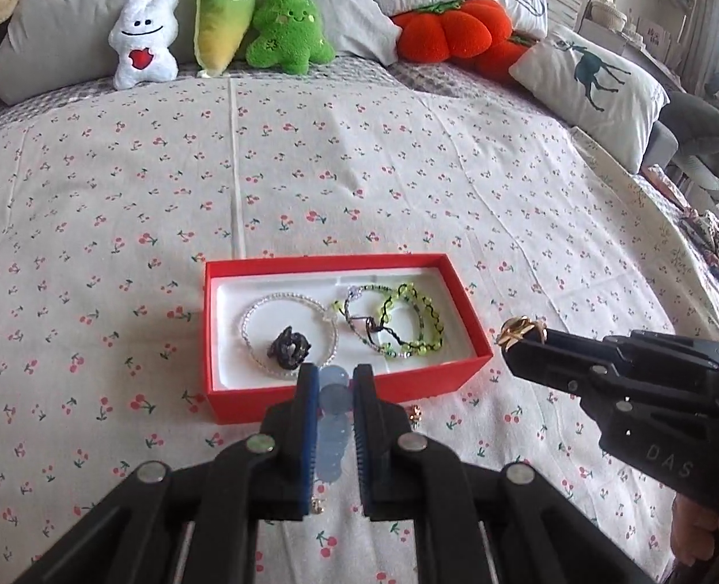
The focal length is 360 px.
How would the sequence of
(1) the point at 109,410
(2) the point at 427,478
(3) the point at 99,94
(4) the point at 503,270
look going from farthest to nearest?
(3) the point at 99,94
(4) the point at 503,270
(1) the point at 109,410
(2) the point at 427,478

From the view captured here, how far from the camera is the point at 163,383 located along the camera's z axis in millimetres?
206

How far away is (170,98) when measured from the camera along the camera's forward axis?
353 millimetres

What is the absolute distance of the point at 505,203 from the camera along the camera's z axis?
0.431 metres

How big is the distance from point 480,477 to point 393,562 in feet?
0.524

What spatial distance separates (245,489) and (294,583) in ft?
0.516

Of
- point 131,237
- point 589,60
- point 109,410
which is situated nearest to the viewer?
point 109,410

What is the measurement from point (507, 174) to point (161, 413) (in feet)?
1.680

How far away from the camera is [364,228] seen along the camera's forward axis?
32.6cm

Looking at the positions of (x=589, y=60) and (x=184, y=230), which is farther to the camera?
(x=589, y=60)

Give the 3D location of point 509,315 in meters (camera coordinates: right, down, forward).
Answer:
(0.141, 0.023, 0.312)

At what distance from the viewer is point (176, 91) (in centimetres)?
36.6

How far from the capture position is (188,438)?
19.0 cm

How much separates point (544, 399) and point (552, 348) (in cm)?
15.1

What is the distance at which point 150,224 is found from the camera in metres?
0.277

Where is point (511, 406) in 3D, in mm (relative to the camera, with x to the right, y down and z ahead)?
(121, 90, 252)

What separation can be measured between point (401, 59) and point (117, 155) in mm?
704

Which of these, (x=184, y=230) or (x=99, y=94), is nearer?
(x=184, y=230)

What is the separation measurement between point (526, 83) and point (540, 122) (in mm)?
254

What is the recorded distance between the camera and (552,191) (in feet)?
1.571

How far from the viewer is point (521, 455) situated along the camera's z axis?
0.230 m

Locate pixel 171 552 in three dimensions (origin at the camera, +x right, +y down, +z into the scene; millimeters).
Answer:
(-37, 54, 50)

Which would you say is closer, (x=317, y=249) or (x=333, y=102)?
(x=317, y=249)
